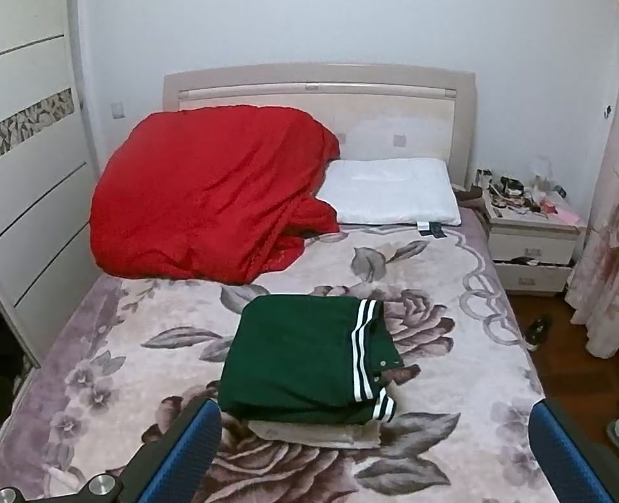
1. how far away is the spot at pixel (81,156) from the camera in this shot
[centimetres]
181.4cm
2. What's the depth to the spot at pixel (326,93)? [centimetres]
168.1cm
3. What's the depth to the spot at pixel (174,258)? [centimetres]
140.5cm
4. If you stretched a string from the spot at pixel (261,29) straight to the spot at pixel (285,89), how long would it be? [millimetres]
317mm
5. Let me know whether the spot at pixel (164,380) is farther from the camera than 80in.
nope
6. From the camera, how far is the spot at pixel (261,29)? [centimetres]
158.3cm
